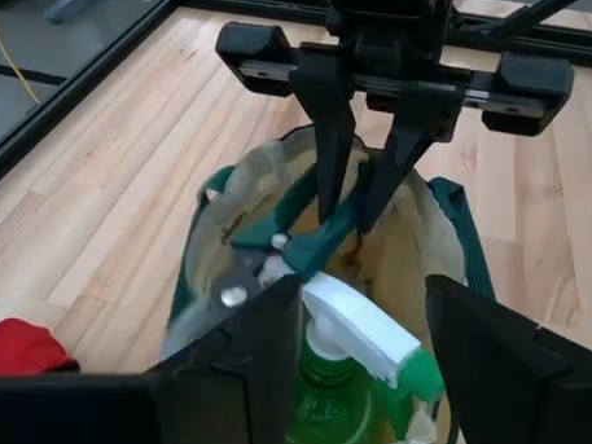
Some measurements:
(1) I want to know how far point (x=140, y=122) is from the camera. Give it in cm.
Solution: 50.7 cm
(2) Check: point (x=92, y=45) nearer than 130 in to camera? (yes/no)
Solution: yes
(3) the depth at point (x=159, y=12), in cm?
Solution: 66.2 cm
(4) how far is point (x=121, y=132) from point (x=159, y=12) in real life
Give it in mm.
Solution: 277 mm
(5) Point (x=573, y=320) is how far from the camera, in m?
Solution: 0.334 m
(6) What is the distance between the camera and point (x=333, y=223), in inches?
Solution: 8.3 in
